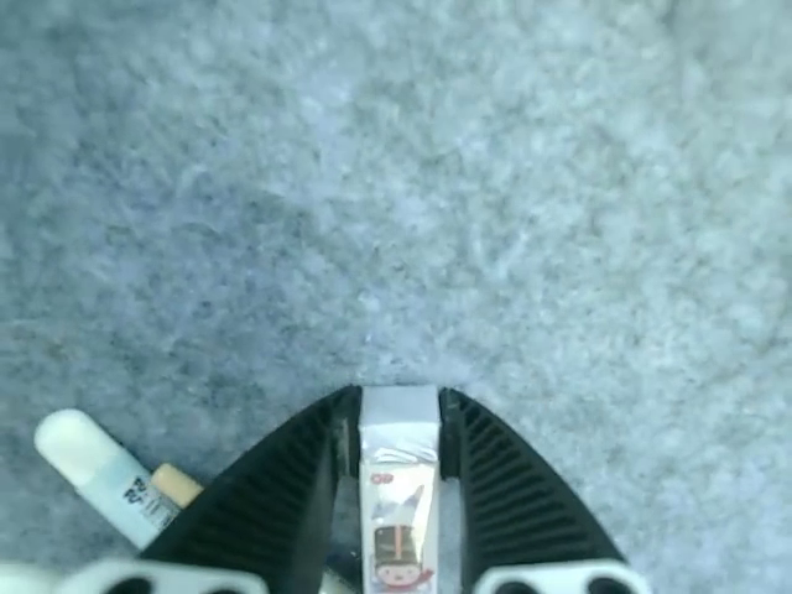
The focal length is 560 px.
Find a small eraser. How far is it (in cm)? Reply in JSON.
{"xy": [399, 468], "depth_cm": 10.9}
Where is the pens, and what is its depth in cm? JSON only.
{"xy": [97, 468], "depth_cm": 11.9}
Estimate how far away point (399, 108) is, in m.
0.099
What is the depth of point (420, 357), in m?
0.118
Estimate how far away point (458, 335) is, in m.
0.116
